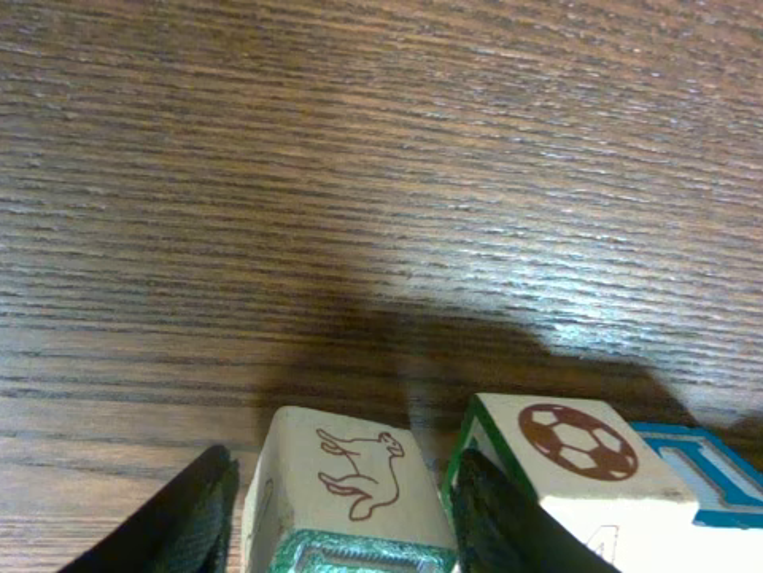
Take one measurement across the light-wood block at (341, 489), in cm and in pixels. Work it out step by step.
Real size ≈ 3.4 cm
Edges: (251, 489), (436, 489)
Size in pixels = 436 - 251 = 185 px
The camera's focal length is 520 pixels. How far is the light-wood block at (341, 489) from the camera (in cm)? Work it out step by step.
Depth = focal length * real size / size in pixels = 520 * 3.4 / 185 = 9.6 cm
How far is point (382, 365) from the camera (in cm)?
10.1
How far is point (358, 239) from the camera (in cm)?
9.0
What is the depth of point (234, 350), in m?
0.10
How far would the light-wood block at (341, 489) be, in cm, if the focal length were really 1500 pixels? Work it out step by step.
Depth = focal length * real size / size in pixels = 1500 * 3.4 / 185 = 27.6 cm
